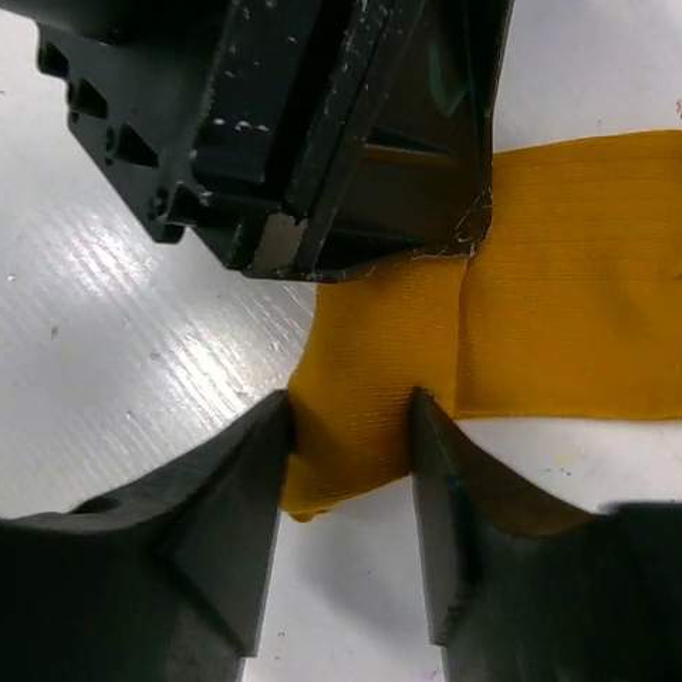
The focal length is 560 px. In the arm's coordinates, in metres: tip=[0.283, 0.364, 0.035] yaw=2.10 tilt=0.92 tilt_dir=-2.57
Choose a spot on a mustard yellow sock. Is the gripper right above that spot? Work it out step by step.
Mustard yellow sock: at (635, 283)
Going straight down, the gripper lands at: (348, 407)
Error right in the image: about 0.082 m
Error up in the image: about 0.035 m
Image right, in the arm's axes = (cos(yaw), sin(yaw)) = (cos(2.10), sin(2.10)) = (-0.505, 0.863)
Image up, in the arm's axes = (-sin(yaw), cos(yaw)) = (-0.863, -0.505)
Move = error right * image right + error up * image up = 0.082 * (-0.505, 0.863) + 0.035 * (-0.863, -0.505) = (-0.072, 0.053) m
Goal = tip + move = (0.283, 0.364) + (-0.072, 0.053) = (0.211, 0.417) m
Distance to move = sqrt((-0.072)^2 + 0.053^2) = 0.089 m
Lined up (within 0.02 m)? 0.089 >= 0.02, so no
